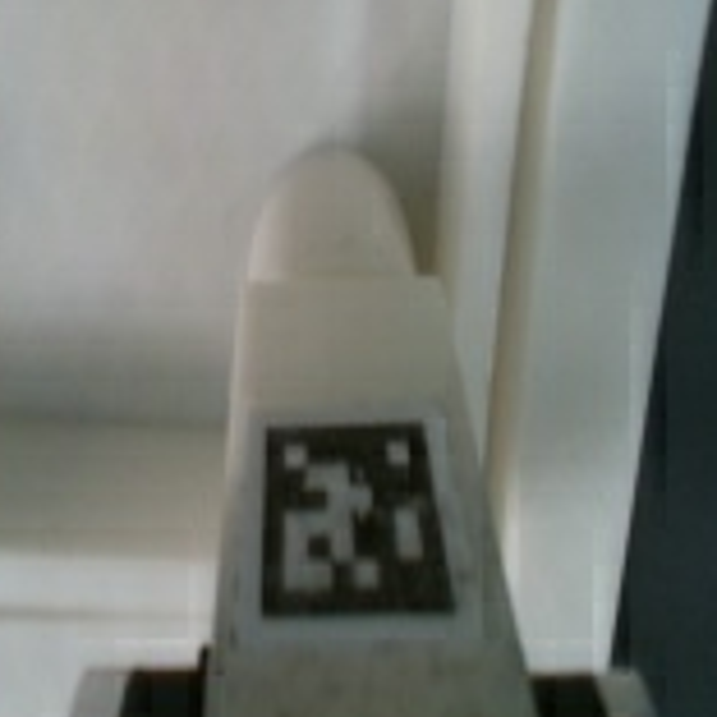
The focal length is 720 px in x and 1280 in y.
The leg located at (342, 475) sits 8 cm from the camera.
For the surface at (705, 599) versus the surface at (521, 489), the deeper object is the surface at (705, 599).
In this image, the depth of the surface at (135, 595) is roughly 13 cm.
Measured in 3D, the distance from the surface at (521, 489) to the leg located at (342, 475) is 6 cm.
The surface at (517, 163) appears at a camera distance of 11 cm.
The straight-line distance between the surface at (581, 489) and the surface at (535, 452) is 1 cm.
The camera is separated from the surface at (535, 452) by 12 cm.
